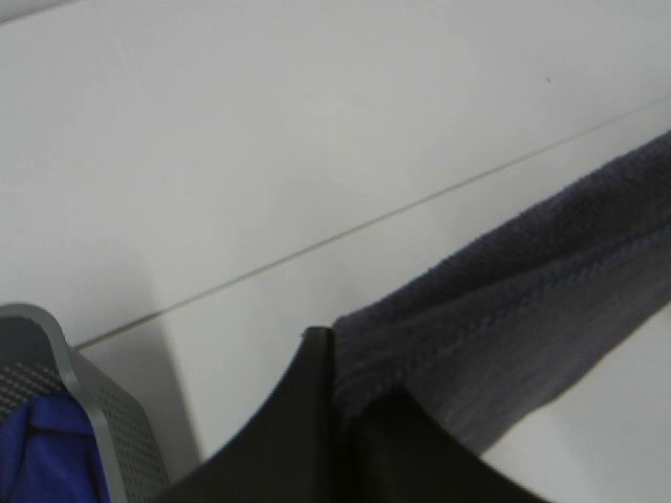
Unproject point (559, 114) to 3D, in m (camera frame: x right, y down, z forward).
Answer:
(0.294, -0.148, 0.678)

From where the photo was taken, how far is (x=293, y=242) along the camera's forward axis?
0.609 metres

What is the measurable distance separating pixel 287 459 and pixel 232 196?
23.47 inches

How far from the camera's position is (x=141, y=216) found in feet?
2.101

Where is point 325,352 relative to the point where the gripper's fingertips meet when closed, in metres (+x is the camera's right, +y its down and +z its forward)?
(-0.001, -0.007, -0.019)

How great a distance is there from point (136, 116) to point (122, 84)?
74 mm

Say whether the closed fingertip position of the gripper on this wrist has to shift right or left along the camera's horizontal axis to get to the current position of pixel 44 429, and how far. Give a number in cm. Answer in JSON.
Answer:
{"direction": "left", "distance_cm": 23.9}

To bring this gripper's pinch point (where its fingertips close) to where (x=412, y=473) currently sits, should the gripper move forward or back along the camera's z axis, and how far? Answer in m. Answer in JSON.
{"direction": "back", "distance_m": 0.056}

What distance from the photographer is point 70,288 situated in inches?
23.44

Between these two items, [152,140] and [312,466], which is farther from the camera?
[152,140]

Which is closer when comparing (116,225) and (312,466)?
(312,466)

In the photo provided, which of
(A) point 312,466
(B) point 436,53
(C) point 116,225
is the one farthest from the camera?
(B) point 436,53

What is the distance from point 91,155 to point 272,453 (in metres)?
0.713

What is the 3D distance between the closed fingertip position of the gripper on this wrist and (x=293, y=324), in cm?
44.4

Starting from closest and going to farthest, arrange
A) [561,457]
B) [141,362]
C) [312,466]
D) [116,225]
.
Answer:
[312,466] < [561,457] < [141,362] < [116,225]

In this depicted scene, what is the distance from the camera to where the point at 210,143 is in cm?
69.4

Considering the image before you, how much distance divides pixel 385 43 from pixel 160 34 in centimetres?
35.1

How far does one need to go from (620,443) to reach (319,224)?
14.63 inches

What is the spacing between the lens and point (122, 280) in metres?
0.596

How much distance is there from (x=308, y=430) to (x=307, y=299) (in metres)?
0.498

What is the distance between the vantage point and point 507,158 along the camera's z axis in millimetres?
648

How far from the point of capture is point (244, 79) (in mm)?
752

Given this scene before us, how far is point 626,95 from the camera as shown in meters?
0.686

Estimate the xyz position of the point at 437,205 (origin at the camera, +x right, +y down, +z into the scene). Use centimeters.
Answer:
(12.5, -2.8, 62.1)

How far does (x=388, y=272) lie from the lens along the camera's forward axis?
58.0 cm

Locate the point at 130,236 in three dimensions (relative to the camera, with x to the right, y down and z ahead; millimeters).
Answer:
(-245, 9, 626)

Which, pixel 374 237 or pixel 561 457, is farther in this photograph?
pixel 374 237
